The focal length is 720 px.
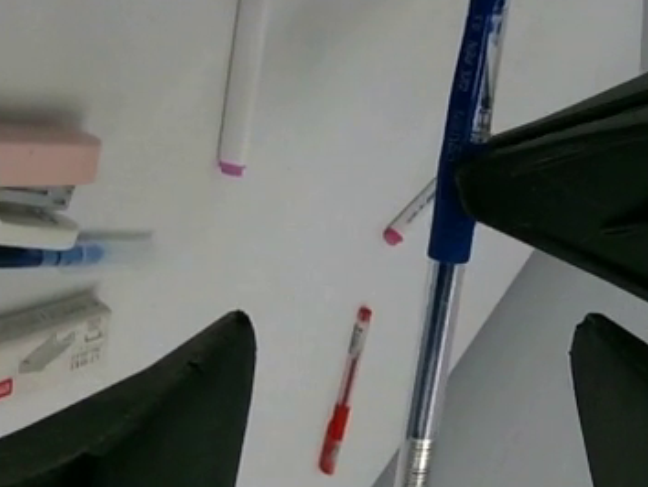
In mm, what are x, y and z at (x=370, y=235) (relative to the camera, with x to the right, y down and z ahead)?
(32, -6, 479)

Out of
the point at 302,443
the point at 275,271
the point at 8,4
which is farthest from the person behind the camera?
the point at 302,443

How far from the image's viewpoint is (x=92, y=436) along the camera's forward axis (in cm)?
8.8

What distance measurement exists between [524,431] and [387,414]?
0.179 m

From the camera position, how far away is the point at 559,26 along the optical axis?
562 millimetres

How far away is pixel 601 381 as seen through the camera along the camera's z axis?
0.119 m

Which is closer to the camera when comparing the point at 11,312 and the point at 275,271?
the point at 11,312

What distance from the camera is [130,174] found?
1.035 feet

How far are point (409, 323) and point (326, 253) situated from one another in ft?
0.525

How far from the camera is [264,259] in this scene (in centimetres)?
40.7

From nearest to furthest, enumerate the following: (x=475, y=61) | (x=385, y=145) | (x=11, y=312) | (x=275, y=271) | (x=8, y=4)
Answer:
(x=475, y=61)
(x=8, y=4)
(x=11, y=312)
(x=275, y=271)
(x=385, y=145)

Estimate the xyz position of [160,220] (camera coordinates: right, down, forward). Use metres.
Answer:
(-0.073, -0.011, 0.339)

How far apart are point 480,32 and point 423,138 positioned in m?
0.328

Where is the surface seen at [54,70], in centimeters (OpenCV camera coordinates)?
(-9.5, -6.2, 27.0)

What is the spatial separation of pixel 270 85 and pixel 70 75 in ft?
0.337

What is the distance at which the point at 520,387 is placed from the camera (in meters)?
0.743

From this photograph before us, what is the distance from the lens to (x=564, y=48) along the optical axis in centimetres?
58.6

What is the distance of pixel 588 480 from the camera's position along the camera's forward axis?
679mm

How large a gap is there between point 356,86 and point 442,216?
24.9 centimetres

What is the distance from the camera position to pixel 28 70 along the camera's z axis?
0.263m

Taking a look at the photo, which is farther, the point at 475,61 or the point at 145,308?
the point at 145,308
